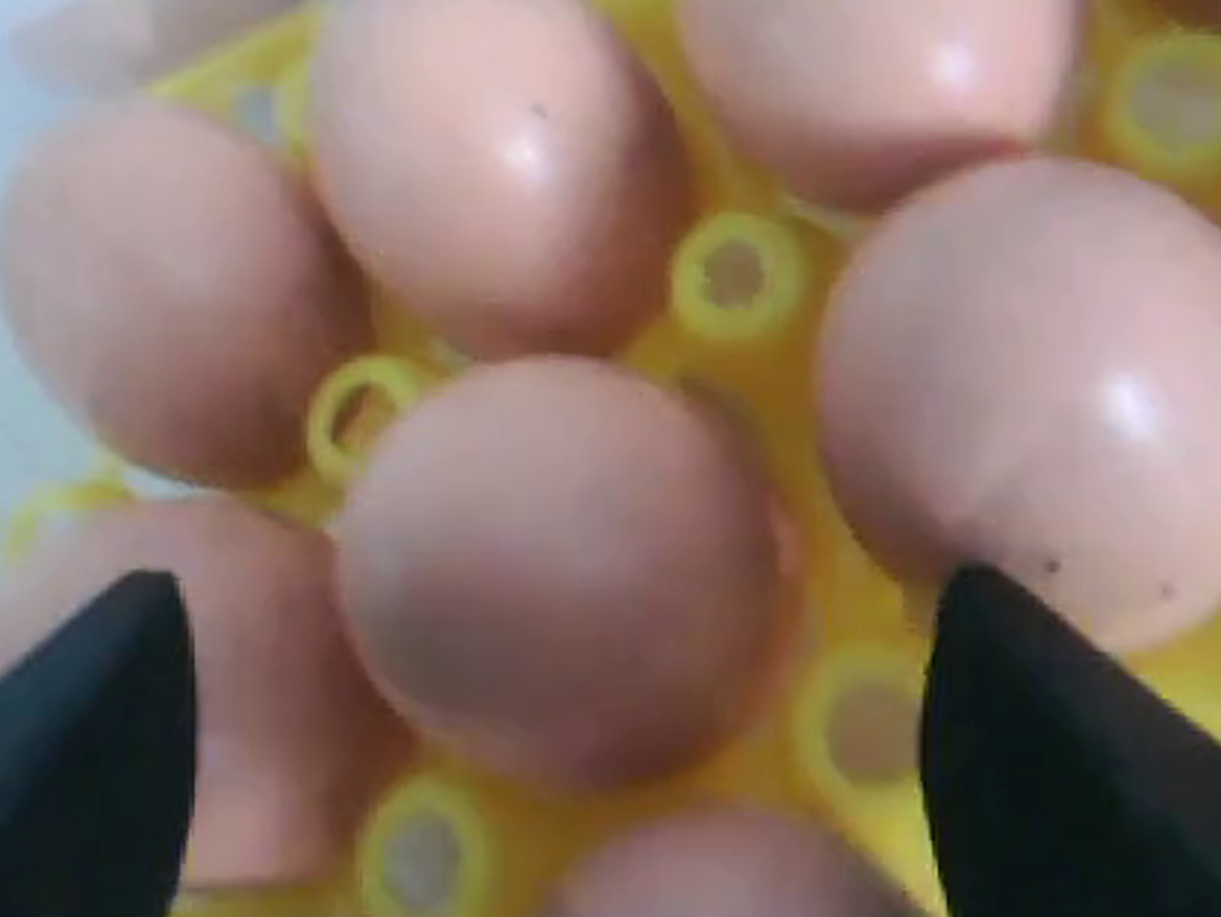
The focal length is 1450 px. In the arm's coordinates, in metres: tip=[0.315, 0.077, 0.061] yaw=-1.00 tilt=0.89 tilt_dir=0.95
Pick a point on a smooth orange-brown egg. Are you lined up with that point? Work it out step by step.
Smooth orange-brown egg: pixel (558, 570)
Where the gripper would land, going straight down: (597, 689)
Gap right in the picture: about -0.003 m
Gap up in the picture: about 0.009 m
Picture right, in the arm's axes = (cos(yaw), sin(yaw)) = (cos(-1.00), sin(-1.00)) = (0.540, -0.841)
Picture up, in the arm's axes = (-sin(yaw), cos(yaw)) = (0.841, 0.540)
Move = gap right * picture right + gap up * picture up = -0.003 * (0.540, -0.841) + 0.009 * (0.841, 0.540) = (0.006, 0.007) m
Target = tip + move = (0.315, 0.077) + (0.006, 0.007) = (0.321, 0.084) m
Distance to move = sqrt(0.006^2 + 0.007^2) = 0.009 m
Lined up (within 0.02 m)? 0.009 < 0.02, so yes
